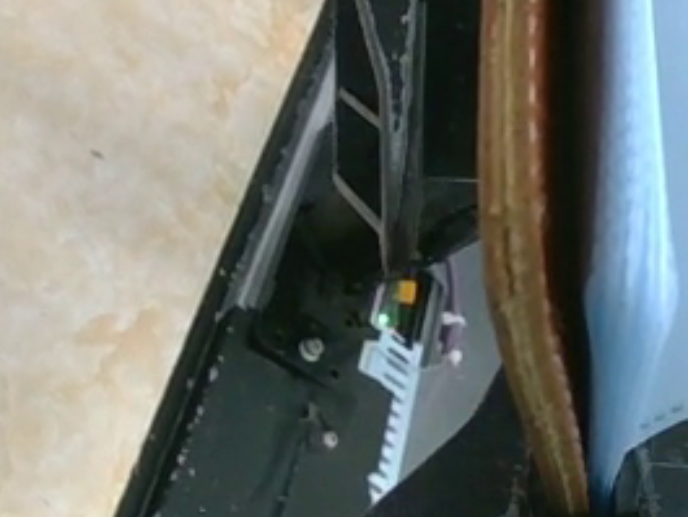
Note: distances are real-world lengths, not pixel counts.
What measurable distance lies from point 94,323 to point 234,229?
11.8cm

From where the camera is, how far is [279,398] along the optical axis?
0.642 m

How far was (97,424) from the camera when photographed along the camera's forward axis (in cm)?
57.0

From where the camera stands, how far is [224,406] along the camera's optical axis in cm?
61.9

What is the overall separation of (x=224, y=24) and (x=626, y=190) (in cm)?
69.8

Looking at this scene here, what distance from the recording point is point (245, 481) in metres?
0.603

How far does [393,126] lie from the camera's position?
0.791 feet

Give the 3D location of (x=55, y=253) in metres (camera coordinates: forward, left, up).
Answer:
(0.600, 0.138, 0.004)

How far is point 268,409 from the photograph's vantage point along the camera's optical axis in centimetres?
63.5

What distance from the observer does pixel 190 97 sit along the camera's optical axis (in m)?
0.714

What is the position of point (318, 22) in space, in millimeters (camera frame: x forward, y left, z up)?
(835, 15, 173)

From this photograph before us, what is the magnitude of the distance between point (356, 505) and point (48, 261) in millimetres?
206

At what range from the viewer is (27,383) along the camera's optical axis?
0.556m

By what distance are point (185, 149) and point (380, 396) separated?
18.5cm
